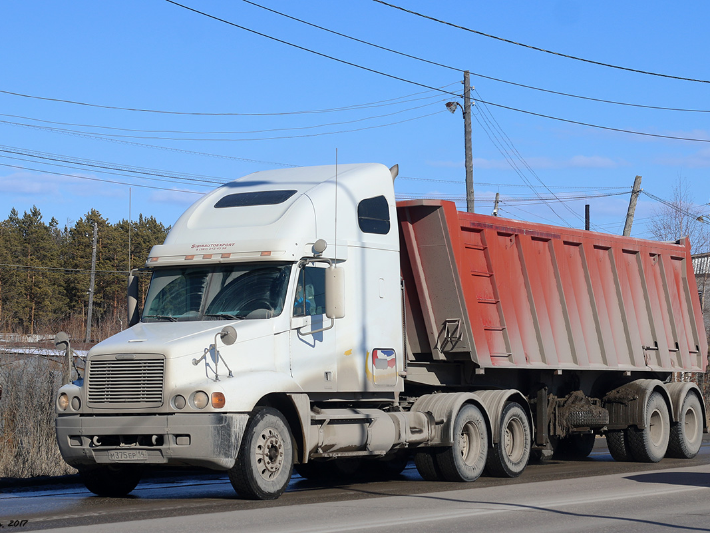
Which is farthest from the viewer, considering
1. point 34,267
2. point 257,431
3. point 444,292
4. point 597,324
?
point 34,267

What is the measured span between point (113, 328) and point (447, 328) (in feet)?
110

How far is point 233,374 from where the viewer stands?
33.8ft

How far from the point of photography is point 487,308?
13574 mm

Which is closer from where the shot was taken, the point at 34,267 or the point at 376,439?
the point at 376,439

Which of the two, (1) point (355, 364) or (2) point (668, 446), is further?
(2) point (668, 446)

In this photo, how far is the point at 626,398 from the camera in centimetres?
1624

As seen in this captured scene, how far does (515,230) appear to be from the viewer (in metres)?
14.3

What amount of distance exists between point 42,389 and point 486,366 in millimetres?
6873

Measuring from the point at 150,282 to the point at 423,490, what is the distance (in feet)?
13.8

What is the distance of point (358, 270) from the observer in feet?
39.4

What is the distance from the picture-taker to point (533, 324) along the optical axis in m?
14.4

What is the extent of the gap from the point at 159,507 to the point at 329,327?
2.87 meters

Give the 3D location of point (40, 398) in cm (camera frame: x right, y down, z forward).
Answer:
(-486, 204, 1483)

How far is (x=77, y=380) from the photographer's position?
1095 centimetres

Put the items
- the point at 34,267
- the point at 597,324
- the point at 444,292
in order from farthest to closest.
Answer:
the point at 34,267 > the point at 597,324 > the point at 444,292

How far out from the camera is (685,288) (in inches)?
716

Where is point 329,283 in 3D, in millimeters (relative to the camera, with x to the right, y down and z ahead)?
(-282, 189, 10778)

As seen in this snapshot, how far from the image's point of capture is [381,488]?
1234 centimetres

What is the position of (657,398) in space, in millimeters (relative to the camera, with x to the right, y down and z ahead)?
(5193, 2271, 16703)

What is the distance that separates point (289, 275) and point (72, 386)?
2696 mm

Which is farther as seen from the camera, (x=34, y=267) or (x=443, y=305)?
(x=34, y=267)

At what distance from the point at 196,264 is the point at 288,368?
1.66 meters
